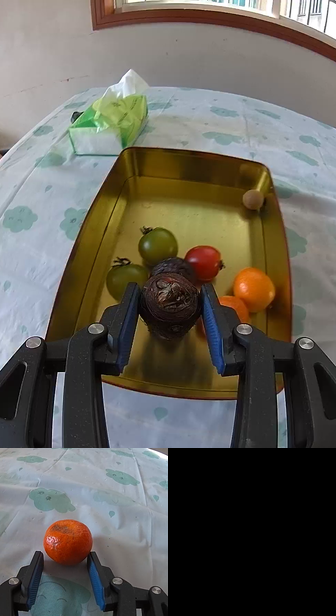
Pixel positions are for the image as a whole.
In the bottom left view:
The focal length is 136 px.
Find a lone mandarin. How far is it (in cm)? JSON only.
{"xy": [68, 541], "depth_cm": 10.3}
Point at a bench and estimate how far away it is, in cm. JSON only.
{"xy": [131, 503], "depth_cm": 17.1}
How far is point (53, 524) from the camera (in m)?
0.119
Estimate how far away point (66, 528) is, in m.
0.110
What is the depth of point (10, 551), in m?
0.131
